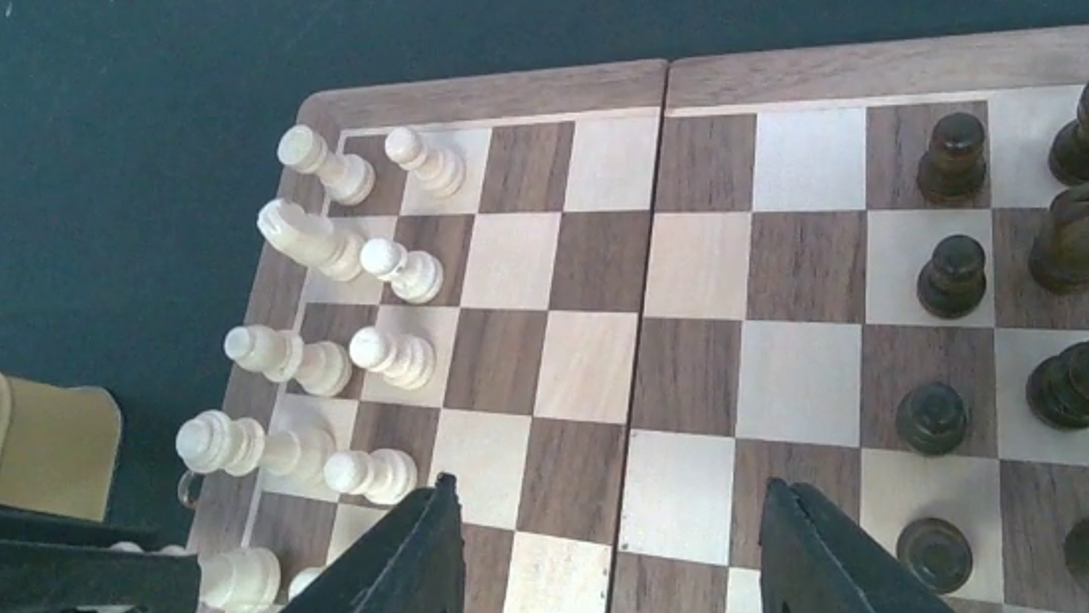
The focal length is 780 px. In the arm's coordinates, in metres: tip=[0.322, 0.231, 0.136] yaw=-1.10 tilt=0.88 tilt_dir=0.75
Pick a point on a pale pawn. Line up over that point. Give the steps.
Pale pawn: at (348, 176)
Where the gripper would land: (747, 546)
Offset right in the image ≈ -0.121 m
Offset up in the image ≈ 0.115 m
Image right, in the arm's axes = (cos(yaw), sin(yaw)) = (cos(-1.10), sin(-1.10)) = (0.454, -0.891)
Image up, in the arm's axes = (-sin(yaw), cos(yaw)) = (0.891, 0.454)
Move = offset right × image right + offset up × image up = -0.121 × (0.454, -0.891) + 0.115 × (0.891, 0.454) = (0.048, 0.160) m
Goal = tip + move = (0.322, 0.231) + (0.048, 0.160) = (0.370, 0.391) m
Length of the move = √(0.048² + 0.160²) = 0.167 m
Lined up before the move (within 0.02 m)? 0.167 ≥ 0.02, so no
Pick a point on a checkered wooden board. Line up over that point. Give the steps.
Checkered wooden board: at (787, 335)
Where the gripper would land: (747, 546)
Offset right in the image ≈ 0.014 m
Offset up in the image ≈ 0.051 m
Image right, in the arm's axes = (cos(yaw), sin(yaw)) = (cos(-1.10), sin(-1.10)) = (0.454, -0.891)
Image up, in the arm's axes = (-sin(yaw), cos(yaw)) = (0.891, 0.454)
Move = offset right × image right + offset up × image up = 0.014 × (0.454, -0.891) + 0.051 × (0.891, 0.454) = (0.052, 0.011) m
Goal = tip + move = (0.322, 0.231) + (0.052, 0.011) = (0.374, 0.242) m
Length of the move = √(0.052² + 0.011²) = 0.053 m
Lined up before the move (within 0.02 m)? 0.053 ≥ 0.02, so no
